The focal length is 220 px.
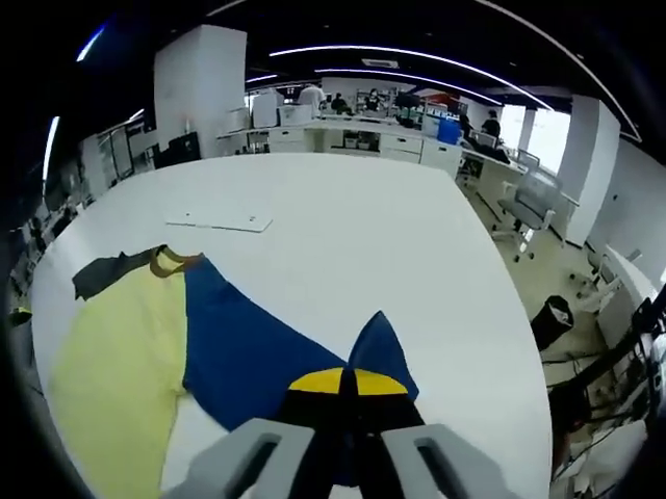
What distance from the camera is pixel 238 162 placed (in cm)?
74.4

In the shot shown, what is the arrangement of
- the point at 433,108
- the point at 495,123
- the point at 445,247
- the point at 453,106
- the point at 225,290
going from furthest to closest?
the point at 433,108, the point at 453,106, the point at 495,123, the point at 445,247, the point at 225,290

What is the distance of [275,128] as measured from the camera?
1.797m

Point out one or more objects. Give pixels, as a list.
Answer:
- black waste bin (552,312)
- grey swivel chair (531,198)

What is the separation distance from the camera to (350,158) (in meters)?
0.762

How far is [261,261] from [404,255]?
8.49 inches

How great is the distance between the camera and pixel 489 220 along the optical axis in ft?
6.927

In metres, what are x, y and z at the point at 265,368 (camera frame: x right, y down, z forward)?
(-0.075, 0.099, 0.187)

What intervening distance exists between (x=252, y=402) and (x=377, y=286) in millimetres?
201

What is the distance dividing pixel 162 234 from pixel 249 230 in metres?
0.228

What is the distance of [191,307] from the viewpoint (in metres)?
0.226

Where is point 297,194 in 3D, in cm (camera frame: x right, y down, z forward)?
(-10.7, -16.6, 48.3)

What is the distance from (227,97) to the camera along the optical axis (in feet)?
6.199

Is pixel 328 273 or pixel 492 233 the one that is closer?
pixel 328 273

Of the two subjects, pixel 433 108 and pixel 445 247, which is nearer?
pixel 445 247

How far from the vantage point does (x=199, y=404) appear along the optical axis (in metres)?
0.147

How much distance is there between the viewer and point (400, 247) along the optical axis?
0.346 m

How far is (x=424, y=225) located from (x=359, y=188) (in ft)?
0.663
